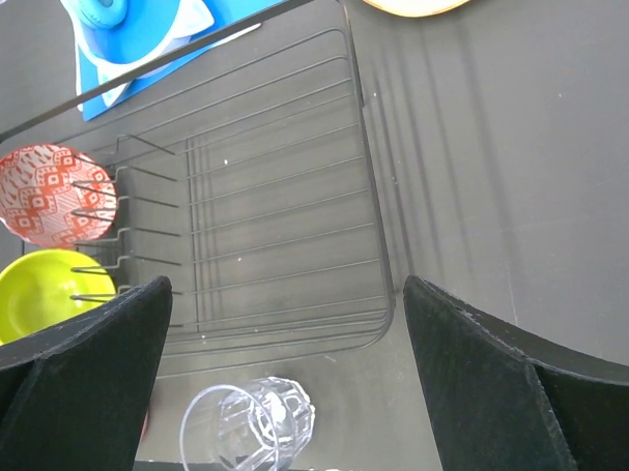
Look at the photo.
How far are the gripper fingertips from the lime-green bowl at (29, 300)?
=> 14.0 in
